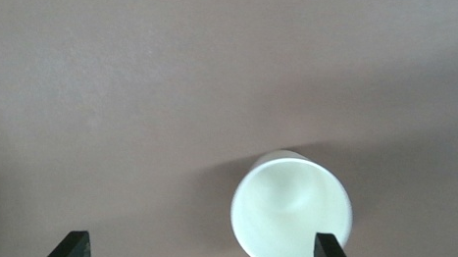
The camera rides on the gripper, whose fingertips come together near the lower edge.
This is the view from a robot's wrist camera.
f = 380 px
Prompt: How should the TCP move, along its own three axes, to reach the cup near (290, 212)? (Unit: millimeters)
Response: The gripper should go 66 millimeters right, 41 millimeters down and 161 millimeters forward.

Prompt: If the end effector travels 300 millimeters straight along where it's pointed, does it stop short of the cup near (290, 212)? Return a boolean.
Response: false

